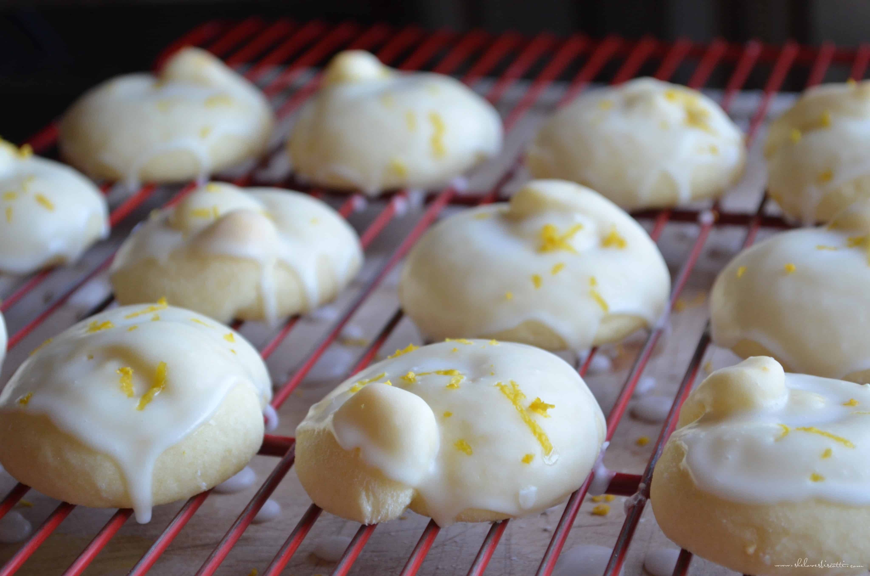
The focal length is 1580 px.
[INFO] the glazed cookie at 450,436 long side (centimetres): 5.9
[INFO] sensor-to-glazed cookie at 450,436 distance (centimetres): 30.1
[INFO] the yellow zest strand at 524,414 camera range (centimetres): 30.4
